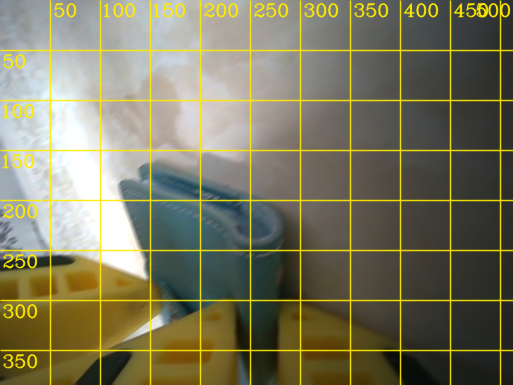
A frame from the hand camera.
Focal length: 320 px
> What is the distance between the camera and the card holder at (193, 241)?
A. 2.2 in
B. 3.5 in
B.
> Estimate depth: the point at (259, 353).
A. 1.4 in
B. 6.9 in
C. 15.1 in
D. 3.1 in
D.
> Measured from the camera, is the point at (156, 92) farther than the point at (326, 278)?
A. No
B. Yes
B.
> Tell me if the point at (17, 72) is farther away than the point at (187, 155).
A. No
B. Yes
B.
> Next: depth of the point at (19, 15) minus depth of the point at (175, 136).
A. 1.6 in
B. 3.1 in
B.
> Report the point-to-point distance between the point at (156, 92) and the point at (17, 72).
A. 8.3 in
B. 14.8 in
A.
